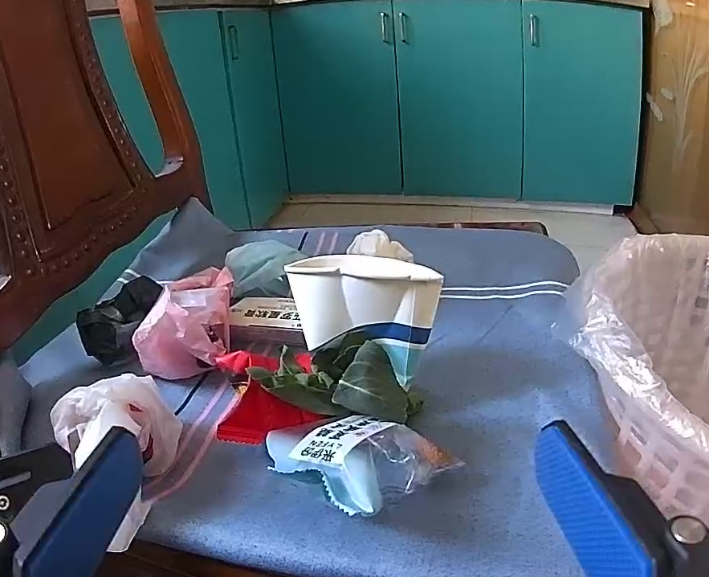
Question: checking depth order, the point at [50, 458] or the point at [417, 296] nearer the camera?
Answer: the point at [50, 458]

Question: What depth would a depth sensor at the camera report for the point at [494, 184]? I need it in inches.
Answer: About 64.9 inches.

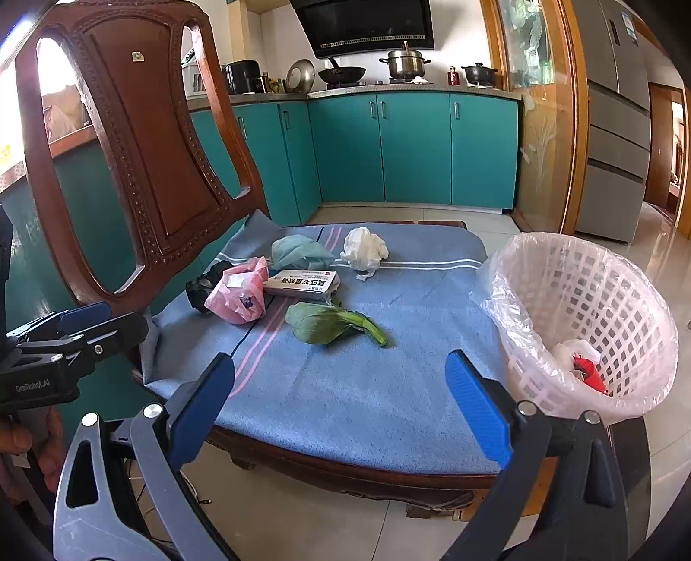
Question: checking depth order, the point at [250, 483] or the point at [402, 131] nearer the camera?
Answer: the point at [250, 483]

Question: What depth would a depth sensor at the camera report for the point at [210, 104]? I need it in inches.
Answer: About 15.1 inches.

